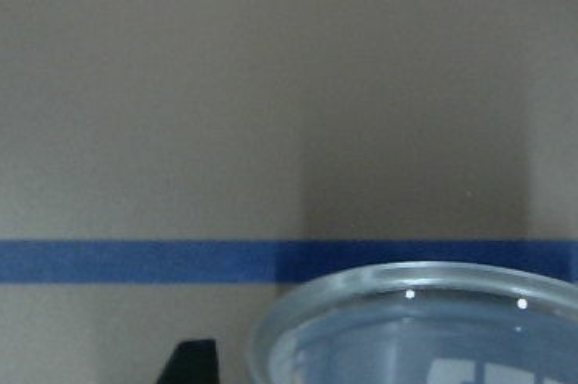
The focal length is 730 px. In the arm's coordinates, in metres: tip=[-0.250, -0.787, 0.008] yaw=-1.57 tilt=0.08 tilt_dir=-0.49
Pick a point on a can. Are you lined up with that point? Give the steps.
Can: pixel (410, 362)
Going straight down, the gripper lands at: (434, 353)
Error right in the image: about -0.006 m
Error up in the image: about -0.001 m
Image right, in the arm's axes = (cos(yaw), sin(yaw)) = (cos(-1.57), sin(-1.57)) = (0.001, -1.000)
Image up, in the arm's axes = (-sin(yaw), cos(yaw)) = (1.000, 0.001)
Move = error right * image right + error up * image up = -0.006 * (0.001, -1.000) + (-0.001) * (1.000, 0.001) = (-0.001, 0.006) m
Goal = tip + move = (-0.250, -0.787) + (-0.001, 0.006) = (-0.251, -0.781) m
Length of the move = sqrt((-0.001)^2 + 0.006^2) = 0.006 m
Lined up (within 0.02 m)? 0.006 < 0.02, so yes
